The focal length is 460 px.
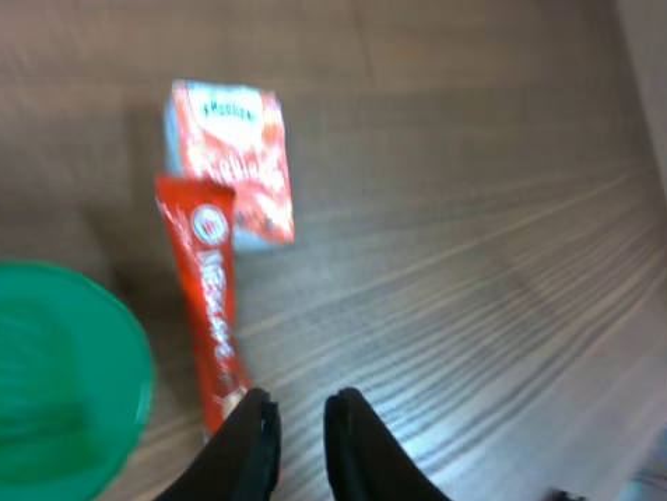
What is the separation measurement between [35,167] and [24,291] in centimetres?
10.1

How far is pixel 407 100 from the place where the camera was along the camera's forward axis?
33.0cm

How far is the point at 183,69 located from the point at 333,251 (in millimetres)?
130

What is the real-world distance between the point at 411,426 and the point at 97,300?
23.2 cm

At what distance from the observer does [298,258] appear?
258 mm

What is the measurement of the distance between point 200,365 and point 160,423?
33mm

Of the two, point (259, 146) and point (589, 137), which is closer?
point (259, 146)

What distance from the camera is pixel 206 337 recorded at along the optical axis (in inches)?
7.63

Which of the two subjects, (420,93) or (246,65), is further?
(420,93)

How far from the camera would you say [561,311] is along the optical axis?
42.1cm

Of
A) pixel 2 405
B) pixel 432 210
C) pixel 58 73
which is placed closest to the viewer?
pixel 2 405

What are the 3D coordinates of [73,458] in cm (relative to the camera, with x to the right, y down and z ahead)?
(-6.7, 5.3, 11.2)

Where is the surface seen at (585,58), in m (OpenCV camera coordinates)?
(0.281, -0.216, 0.521)

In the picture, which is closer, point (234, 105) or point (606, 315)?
point (234, 105)

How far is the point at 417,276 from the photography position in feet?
1.032

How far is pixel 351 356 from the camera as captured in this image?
0.895ft

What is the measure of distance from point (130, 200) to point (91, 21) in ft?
0.283

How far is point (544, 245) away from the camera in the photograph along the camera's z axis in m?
0.419

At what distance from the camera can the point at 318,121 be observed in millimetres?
279

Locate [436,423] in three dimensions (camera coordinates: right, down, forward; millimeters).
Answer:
(69, 116, 309)

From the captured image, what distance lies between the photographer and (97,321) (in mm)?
118

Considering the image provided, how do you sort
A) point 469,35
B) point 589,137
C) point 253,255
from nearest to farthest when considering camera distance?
point 253,255 < point 469,35 < point 589,137

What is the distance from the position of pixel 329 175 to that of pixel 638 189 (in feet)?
1.529
